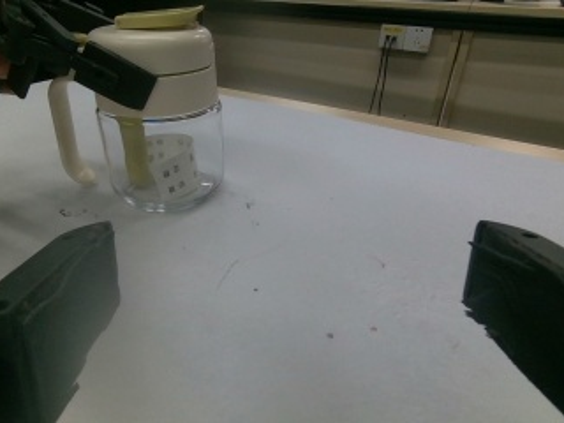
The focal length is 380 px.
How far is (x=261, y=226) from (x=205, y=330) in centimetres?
9.2

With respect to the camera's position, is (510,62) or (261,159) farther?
(510,62)

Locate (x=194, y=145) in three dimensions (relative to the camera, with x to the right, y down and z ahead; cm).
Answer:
(-5.8, -4.4, 24.9)

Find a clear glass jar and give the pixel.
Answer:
[166, 163]

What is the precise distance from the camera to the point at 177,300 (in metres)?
0.20

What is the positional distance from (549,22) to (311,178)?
4.168ft

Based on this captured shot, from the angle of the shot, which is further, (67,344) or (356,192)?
(356,192)

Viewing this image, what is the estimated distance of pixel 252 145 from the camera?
0.37 meters

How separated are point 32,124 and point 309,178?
0.32m

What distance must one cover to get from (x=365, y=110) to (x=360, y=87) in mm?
93

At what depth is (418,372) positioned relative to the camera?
0.549 feet

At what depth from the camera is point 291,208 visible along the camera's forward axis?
277 mm

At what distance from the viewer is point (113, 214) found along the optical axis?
26.0 centimetres

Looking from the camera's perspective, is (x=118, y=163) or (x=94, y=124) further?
(x=94, y=124)

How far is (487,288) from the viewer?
0.09 m

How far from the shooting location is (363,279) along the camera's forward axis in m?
0.22

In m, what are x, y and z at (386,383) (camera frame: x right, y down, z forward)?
(0.043, 0.072, 0.162)

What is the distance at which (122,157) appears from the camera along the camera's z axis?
24.2 centimetres

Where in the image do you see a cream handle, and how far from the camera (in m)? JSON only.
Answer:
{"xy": [64, 133], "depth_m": 0.260}
